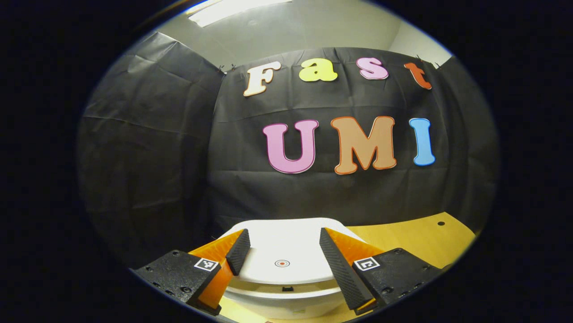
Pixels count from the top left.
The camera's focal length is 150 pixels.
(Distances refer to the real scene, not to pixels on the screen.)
How far off is the spot at pixel column 229, row 118 from the spot at pixel column 291, row 108? A rough figure will do. Tell me briefly.
Best guess: 42 centimeters.
How far off is the spot at pixel column 291, row 108 from whoever took this picture? A rough figure will do. Answer in a sentence.
I'd estimate 70 centimeters.
Depth of the spot at pixel column 205, row 212 from the viewer? A rough figure will do. Tell me briefly.
Looks like 75 centimeters.
Which lies at a shorter distance from the camera: the spot at pixel column 224, row 194 or the spot at pixel column 349, row 104? Answer in a sentence.
The closer one is the spot at pixel column 349, row 104.
How far from the camera would you say the spot at pixel column 229, row 118 is? A rough figure will do. Answer in a sentence.
The spot at pixel column 229, row 118 sits about 83 centimeters away.
What's the camera depth reading for the spot at pixel column 386, row 126? A rough figure will do. Tell me briefly.
Approximately 54 centimeters.
From this vantage point, how far off is the spot at pixel column 358, row 66? A rough figure will do. Tell me briefly.
Roughly 58 centimeters.
The spot at pixel column 358, row 66 to the spot at pixel column 224, row 194, how far? A rough figure will do. Tell me briefly.
Just about 126 centimeters.
